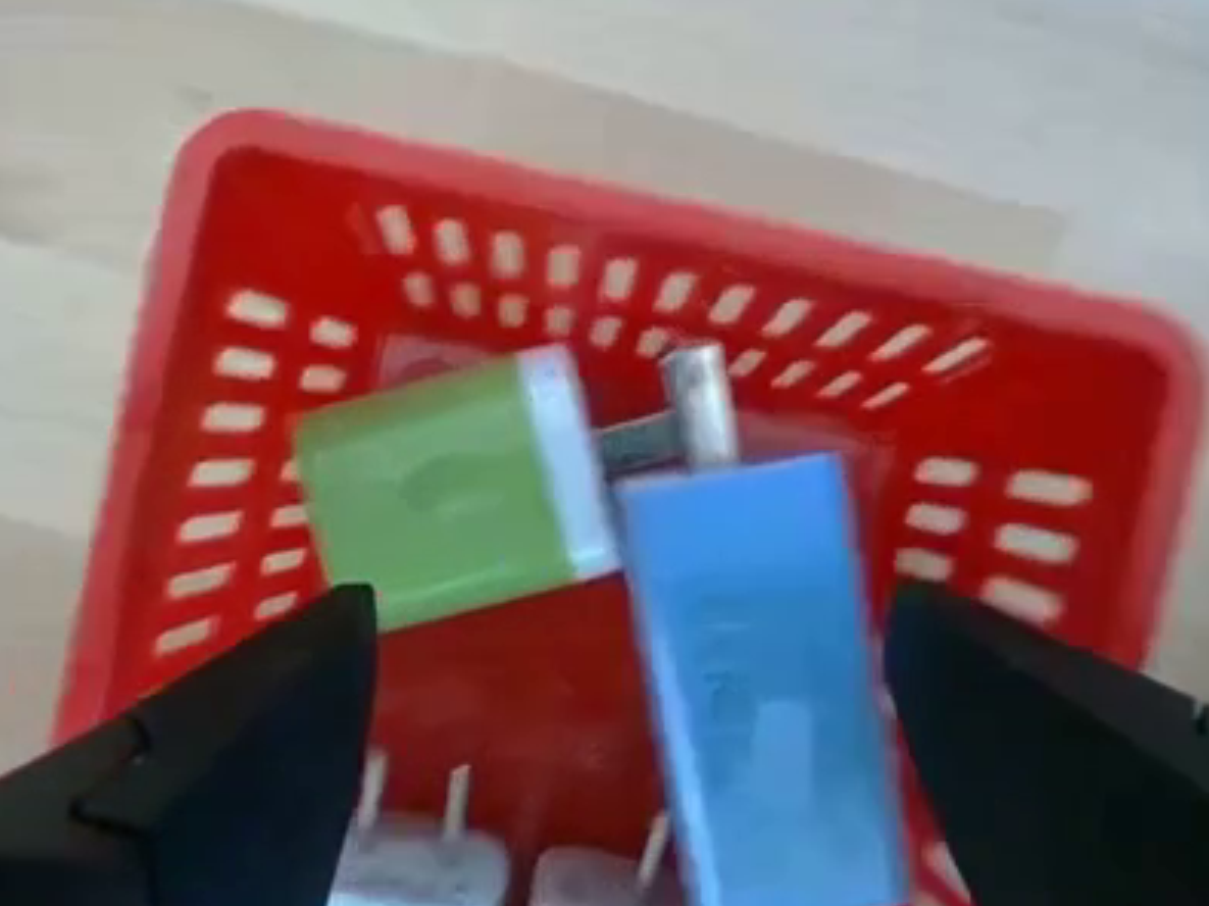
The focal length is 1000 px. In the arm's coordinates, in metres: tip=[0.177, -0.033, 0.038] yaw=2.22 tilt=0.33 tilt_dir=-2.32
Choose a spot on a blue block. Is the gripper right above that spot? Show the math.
Blue block: pixel (742, 543)
Going straight down, the gripper lands at: (647, 618)
Gap right in the image ≈ 0.011 m
Gap up in the image ≈ 0.009 m
Image right, in the arm's axes = (cos(yaw), sin(yaw)) = (cos(2.22), sin(2.22)) = (-0.605, 0.797)
Image up, in the arm's axes = (-sin(yaw), cos(yaw)) = (-0.797, -0.605)
Move = gap right × image right + gap up × image up = 0.011 × (-0.605, 0.797) + 0.009 × (-0.797, -0.605) = (-0.014, 0.003) m
Target = tip + move = (0.177, -0.033) + (-0.014, 0.003) = (0.163, -0.030) m
Distance to move = √((-0.014)² + 0.003²) = 0.014 m
Lined up (within 0.02 m)? 0.014 < 0.02, so yes
